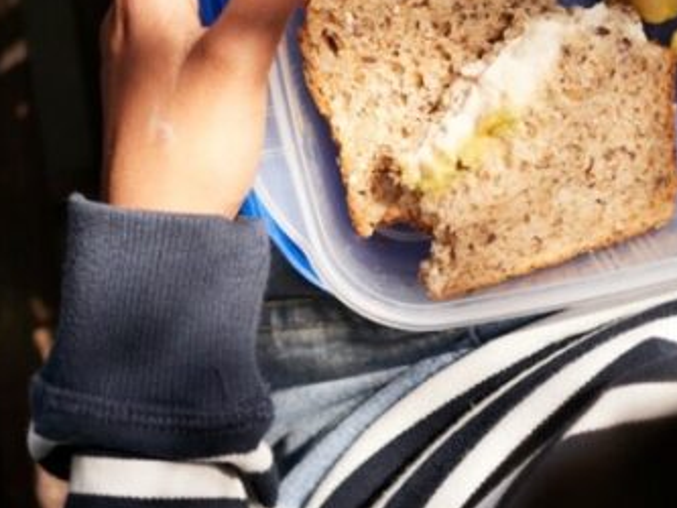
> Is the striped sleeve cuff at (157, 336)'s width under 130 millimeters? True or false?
true
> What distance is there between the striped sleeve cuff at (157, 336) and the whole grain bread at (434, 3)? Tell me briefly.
Around 129 millimeters.
